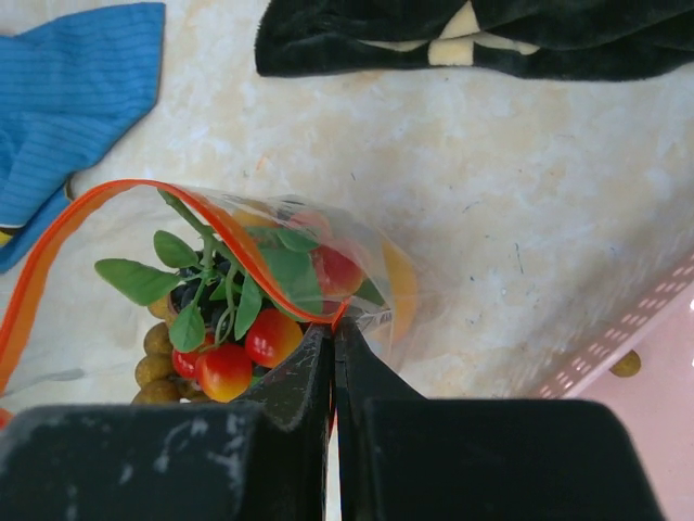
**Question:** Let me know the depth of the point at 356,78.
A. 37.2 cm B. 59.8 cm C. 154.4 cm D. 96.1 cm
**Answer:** A

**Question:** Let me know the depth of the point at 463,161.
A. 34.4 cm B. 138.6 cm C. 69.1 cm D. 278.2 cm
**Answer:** A

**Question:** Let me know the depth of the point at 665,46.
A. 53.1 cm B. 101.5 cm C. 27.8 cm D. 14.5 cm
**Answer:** C

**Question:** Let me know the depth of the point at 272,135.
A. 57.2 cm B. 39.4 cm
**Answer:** B

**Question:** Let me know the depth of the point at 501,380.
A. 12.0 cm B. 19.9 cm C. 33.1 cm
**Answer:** C

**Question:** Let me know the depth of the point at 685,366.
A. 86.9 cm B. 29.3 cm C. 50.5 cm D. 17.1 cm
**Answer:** B

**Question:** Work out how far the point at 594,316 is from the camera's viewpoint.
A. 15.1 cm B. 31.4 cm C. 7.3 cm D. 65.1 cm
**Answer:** B

